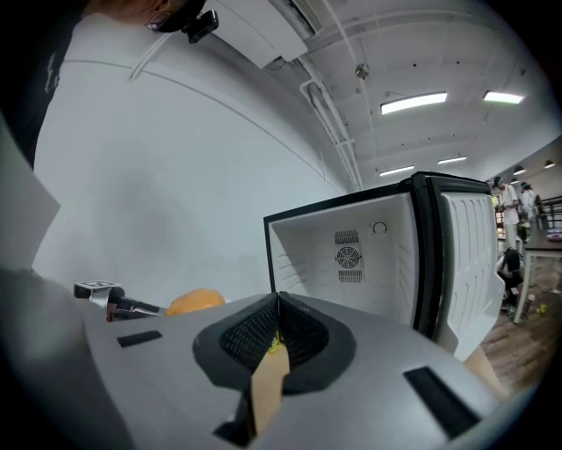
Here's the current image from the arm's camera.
which one is more distant point (366, 154) or point (327, 192)
Options: point (327, 192) | point (366, 154)
point (366, 154)

what is distance of point (306, 112) to the camera
Options: 11.9 m | 1.9 m | 6.5 m | 3.5 m
1.9 m

Is point (258, 150) located more distant from the camera compared to point (397, 248)?
Options: No | Yes
Yes

In terms of distance to the camera, which is greater: point (357, 142) or point (274, 285)?
Options: point (274, 285) | point (357, 142)
point (357, 142)

Kindly provide the distance between point (274, 285) and point (306, 112).
Options: 4.8 m | 8.4 m | 2.7 m | 1.6 m
2.7 m

Report the point-to-point distance between point (366, 154) and point (397, 248).
Options: 4.0 m | 6.9 m
4.0 m

